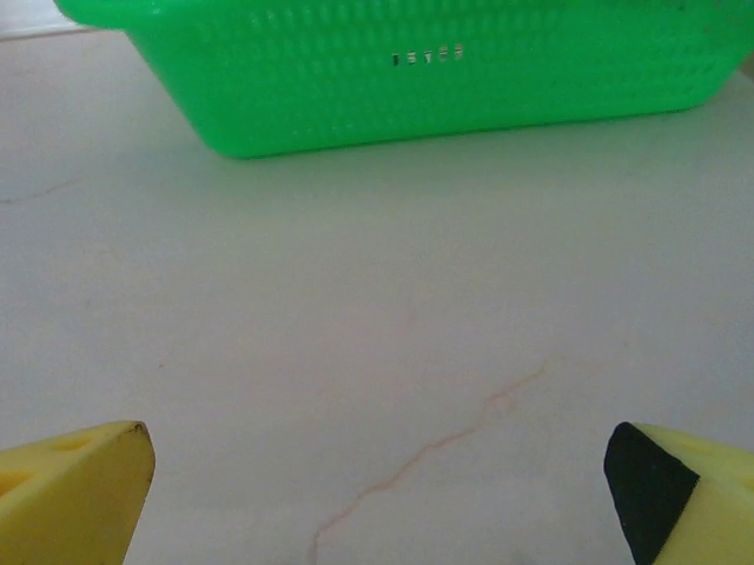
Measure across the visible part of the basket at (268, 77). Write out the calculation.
Physical size: about 28.4 cm
Opposite edges: (159, 78), (726, 78)
Apparent size = 726 - 159 = 567 px
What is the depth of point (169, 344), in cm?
18.7
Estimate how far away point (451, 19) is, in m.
0.19
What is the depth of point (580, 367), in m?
0.17
